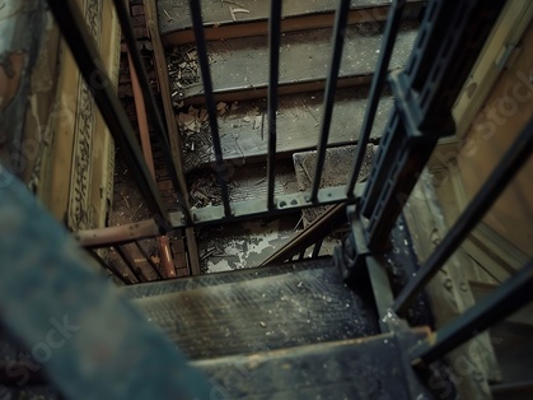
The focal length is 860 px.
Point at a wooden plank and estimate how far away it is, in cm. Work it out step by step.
Position in the image: (293, 60)
Opposite edges: (171, 73), (412, 42)
Apparent size = √((412 − 171)² + (73 − 42)²) = 243 px
Real size ≈ 88.0 cm
Depth = focal length × real size ÷ apparent size = 860 × 88.0 ÷ 243 = 311.4 cm
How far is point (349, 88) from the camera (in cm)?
311.7
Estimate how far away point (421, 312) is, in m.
1.594
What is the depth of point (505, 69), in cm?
263.0
